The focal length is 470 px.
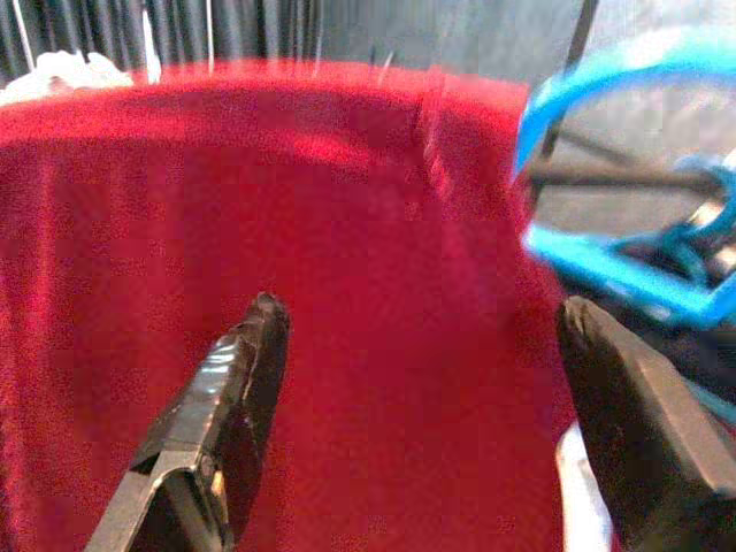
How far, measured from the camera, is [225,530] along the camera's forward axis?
0.070 meters

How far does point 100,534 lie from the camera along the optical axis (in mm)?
60

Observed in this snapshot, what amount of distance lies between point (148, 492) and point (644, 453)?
2.84 inches

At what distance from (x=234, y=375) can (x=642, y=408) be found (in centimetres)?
6.3

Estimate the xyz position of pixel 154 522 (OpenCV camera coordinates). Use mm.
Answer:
(-29, 32, 62)

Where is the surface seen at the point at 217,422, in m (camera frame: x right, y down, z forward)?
(-0.022, 0.021, 0.067)

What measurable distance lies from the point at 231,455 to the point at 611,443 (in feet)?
0.201

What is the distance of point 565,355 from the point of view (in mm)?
96

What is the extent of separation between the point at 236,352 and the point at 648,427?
6.6cm

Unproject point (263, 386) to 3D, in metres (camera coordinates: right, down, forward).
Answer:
(-0.019, 0.019, 0.083)

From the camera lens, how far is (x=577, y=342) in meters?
0.090

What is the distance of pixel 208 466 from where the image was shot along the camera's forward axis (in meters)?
0.065

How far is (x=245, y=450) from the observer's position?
7.6 cm

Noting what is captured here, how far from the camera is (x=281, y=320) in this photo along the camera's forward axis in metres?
0.097

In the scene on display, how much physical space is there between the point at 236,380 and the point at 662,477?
66 millimetres

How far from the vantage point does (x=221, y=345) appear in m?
0.083

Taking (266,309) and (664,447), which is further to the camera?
(266,309)

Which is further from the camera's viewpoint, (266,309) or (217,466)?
(266,309)

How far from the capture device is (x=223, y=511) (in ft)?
0.225
